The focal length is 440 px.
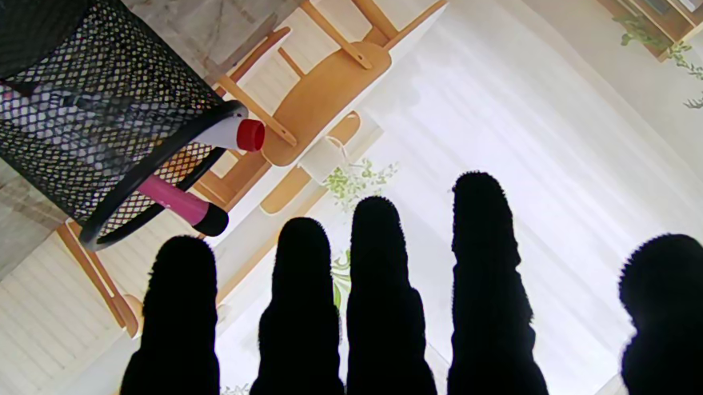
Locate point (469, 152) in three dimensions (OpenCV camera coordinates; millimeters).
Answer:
(130, -49, 463)

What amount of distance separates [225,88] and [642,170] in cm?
47.4

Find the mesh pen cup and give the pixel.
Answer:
[61,89]

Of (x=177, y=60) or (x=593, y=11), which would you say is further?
(x=593, y=11)

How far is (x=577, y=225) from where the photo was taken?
45.3 centimetres

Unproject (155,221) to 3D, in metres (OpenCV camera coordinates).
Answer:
(-0.210, 0.026, 0.503)

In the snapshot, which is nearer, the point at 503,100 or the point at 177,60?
the point at 177,60

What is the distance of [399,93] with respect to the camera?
0.47 meters

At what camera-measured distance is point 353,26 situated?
0.48 meters

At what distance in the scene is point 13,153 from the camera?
7.28 inches

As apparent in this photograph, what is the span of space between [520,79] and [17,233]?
1.676ft

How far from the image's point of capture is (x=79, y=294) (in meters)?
0.50

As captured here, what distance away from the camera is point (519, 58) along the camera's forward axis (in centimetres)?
46.9

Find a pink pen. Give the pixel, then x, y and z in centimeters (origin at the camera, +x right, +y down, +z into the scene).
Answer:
[172, 201], at (-8.9, 0.2, 23.2)

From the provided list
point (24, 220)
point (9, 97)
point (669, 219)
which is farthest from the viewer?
point (669, 219)

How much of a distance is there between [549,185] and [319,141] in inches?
10.08

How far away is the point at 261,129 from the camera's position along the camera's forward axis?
19.4 cm

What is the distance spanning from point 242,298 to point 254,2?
0.30 metres

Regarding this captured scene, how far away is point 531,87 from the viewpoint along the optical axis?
465 millimetres

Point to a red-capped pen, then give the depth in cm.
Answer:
(240, 134), 19.1 cm
